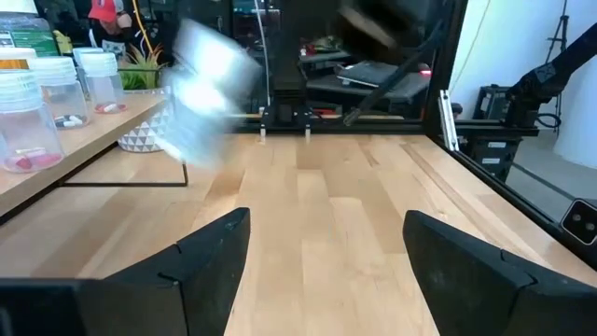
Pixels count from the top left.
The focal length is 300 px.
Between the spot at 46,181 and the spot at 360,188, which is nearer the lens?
the spot at 46,181
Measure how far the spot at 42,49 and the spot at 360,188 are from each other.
around 46.8 centimetres
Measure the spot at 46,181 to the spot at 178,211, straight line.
around 24.0 centimetres
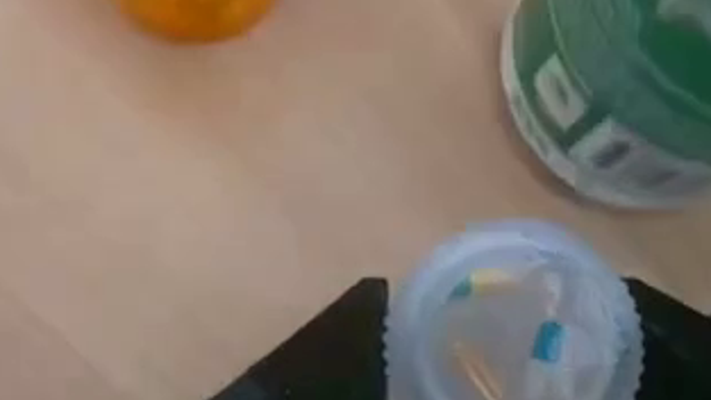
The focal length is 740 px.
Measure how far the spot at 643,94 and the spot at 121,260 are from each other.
around 9.9 centimetres
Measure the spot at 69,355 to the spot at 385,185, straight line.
around 6.8 centimetres
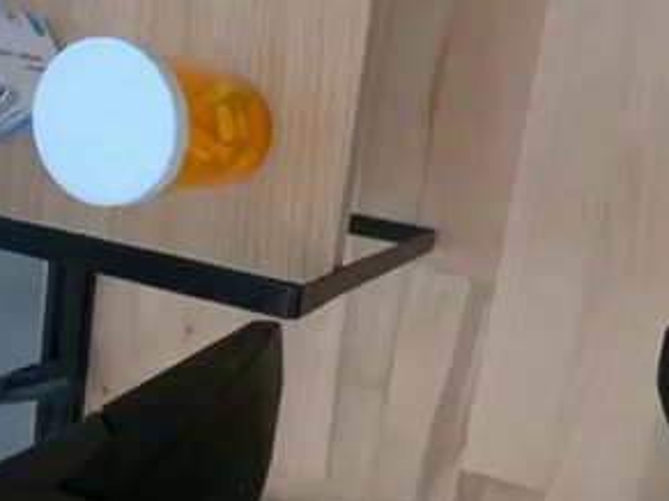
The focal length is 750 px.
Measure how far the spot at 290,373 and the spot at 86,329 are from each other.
around 13.8 centimetres
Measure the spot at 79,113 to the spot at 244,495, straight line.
around 14.8 centimetres
